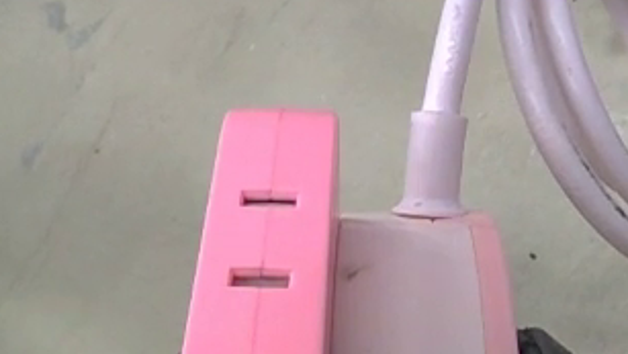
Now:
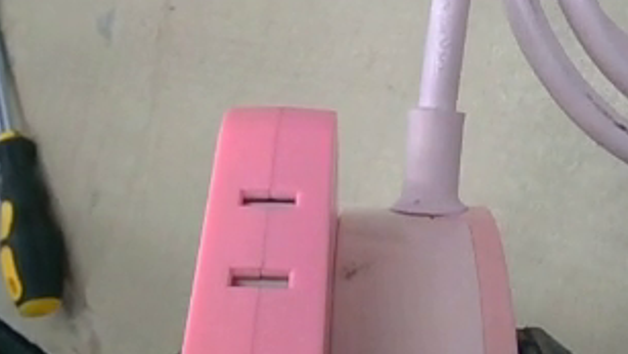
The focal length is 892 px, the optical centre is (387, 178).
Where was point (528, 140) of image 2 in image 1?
hidden
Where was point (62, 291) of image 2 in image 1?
out of view
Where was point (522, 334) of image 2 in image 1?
on the gripper
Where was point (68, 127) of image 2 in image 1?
out of view
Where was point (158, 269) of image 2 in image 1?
out of view
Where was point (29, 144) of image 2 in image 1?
out of view
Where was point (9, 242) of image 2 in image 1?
out of view
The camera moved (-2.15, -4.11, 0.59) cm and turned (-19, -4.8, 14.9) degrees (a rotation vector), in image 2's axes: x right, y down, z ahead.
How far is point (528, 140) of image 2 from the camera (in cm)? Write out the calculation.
In image 1: hidden, so can't triangulate
Estimated depth ≈ 27.5 cm
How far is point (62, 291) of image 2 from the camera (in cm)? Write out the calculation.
In image 1: out of view, so can't triangulate
Estimated depth ≈ 45.1 cm
